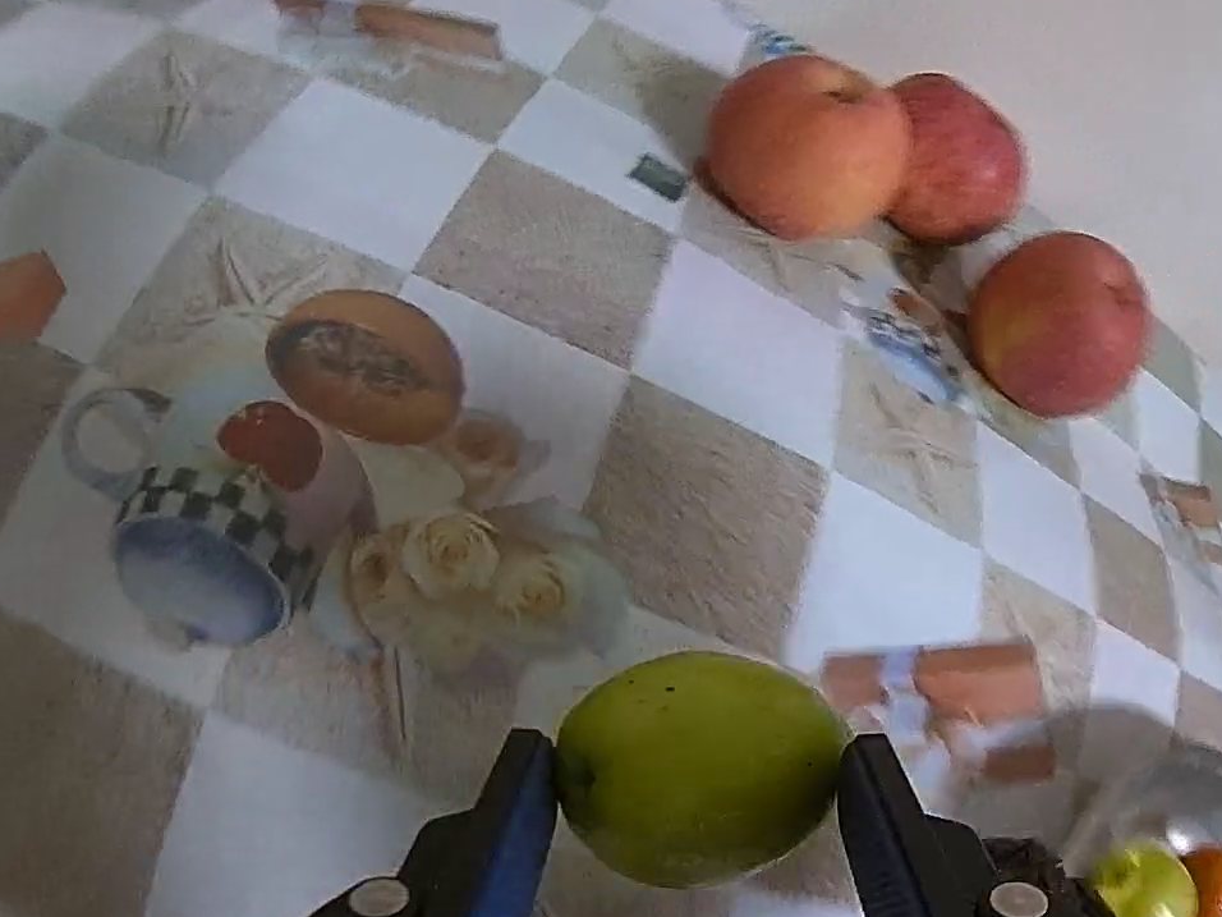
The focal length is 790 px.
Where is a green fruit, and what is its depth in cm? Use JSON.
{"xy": [699, 764], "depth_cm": 10.6}
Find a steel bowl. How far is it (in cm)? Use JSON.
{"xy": [1189, 799], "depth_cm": 25.5}
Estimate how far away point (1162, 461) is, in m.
0.369
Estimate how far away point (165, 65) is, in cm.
17.5
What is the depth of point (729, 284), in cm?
24.4
